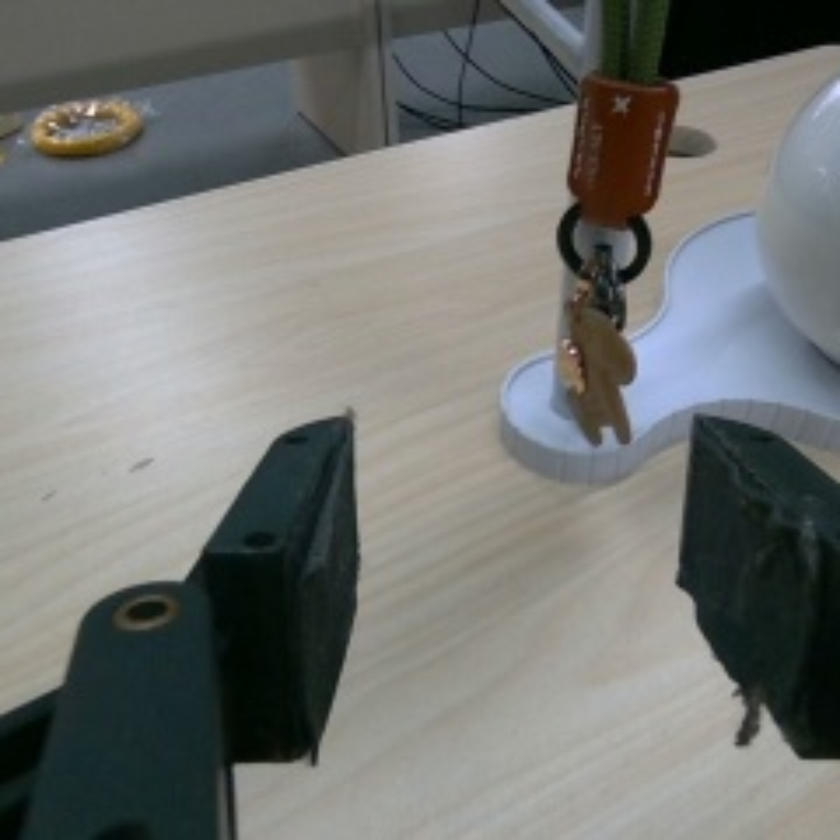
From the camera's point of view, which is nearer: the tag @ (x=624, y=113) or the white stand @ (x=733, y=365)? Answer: The tag.
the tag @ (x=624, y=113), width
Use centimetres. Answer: 2.3 centimetres.
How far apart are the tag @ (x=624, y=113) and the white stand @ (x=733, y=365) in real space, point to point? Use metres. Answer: 0.143 metres.
